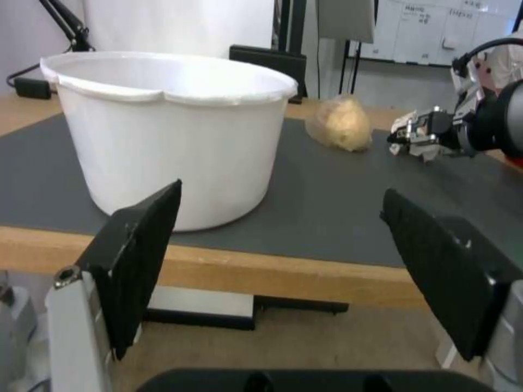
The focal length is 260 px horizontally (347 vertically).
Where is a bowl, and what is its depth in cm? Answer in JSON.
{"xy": [163, 135], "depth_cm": 18.3}
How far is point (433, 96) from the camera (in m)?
3.17
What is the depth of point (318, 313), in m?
1.26
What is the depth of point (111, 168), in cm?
20.1
